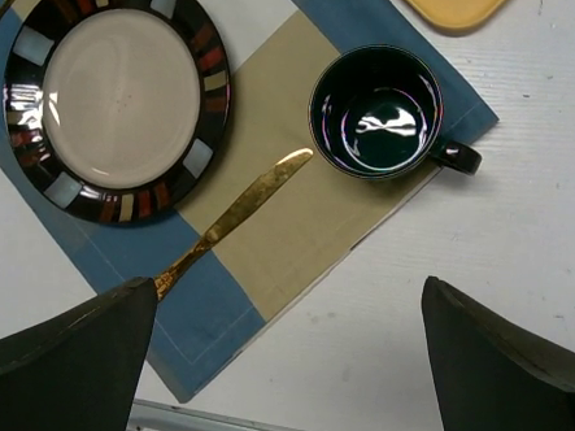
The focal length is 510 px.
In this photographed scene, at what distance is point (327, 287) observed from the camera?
433 mm

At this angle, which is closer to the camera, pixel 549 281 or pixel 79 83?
pixel 549 281

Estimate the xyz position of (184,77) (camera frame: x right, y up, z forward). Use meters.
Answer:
(-0.089, 0.120, 0.450)

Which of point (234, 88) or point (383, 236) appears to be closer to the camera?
point (383, 236)

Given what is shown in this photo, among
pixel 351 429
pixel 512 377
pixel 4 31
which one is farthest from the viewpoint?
pixel 4 31

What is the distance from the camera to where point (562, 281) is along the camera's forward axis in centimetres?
38.5

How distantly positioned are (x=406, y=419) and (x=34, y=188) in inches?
16.12

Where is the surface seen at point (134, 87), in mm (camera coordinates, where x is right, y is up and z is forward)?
(-137, 115, 465)

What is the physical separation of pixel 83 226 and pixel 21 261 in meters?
0.082

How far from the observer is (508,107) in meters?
0.393

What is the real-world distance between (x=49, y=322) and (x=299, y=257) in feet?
1.104

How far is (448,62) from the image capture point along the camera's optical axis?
1.306 feet

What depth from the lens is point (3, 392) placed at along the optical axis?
7.4 cm

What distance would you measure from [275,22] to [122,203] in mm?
207

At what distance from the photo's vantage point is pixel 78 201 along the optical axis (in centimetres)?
47.0

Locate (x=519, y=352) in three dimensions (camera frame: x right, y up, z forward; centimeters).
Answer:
(4.2, -2.5, 9.0)

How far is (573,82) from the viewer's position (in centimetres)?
38.1

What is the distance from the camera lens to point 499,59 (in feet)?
1.292

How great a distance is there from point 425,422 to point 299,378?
0.113 m

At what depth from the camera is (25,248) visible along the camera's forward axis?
0.511m

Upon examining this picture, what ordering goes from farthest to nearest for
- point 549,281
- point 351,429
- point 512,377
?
point 351,429 > point 549,281 > point 512,377

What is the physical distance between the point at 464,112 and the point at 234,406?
0.323m

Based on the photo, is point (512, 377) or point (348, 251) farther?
point (348, 251)
